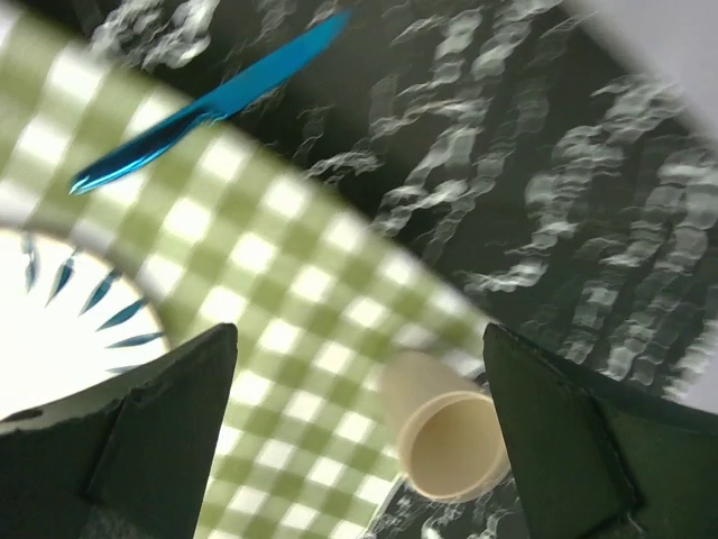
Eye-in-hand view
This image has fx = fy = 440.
Check whether the end effector's approach axis comes within 2.7 cm of the shiny blue serrated knife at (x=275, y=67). -> no
Where does the beige paper cup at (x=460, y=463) sit, left or right, with respect to the gripper? Reply in plain English. -> To reach the beige paper cup, the hand has to go right.
Do I correct left or right to get aligned with the green-and-white checked cloth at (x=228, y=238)? Reply in plain English. -> Horizontally, the green-and-white checked cloth is offset from the gripper to the left.
How far ahead of the fingertips, along the gripper's axis, is the shiny blue serrated knife? Reply in plain English. -> Moving straight along its axis, the tool tip reaches the level of the shiny blue serrated knife after 23.0 cm.
how far till the fingertips are even with the green-and-white checked cloth
Reply in plain English. -> Ignoring sideways offset, the green-and-white checked cloth is ahead of the fingertips along the gripper's axis by 14.2 cm.
What depth would a depth sensor at the camera report for the beige paper cup? Reply in plain English. -> The estimated depth of the beige paper cup from the camera is 31.2 cm.
